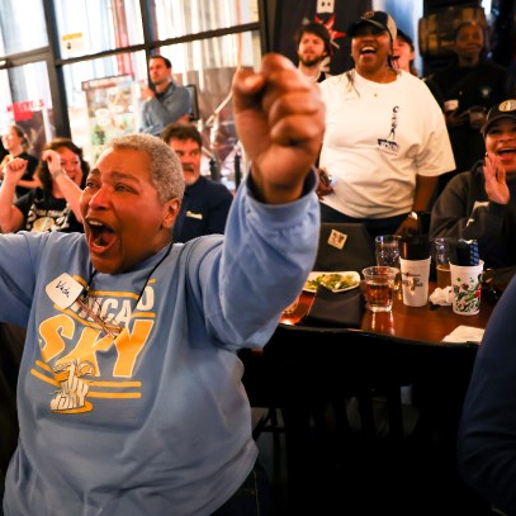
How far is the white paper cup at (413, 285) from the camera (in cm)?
181.8
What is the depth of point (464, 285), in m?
1.69
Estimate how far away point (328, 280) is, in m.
2.09
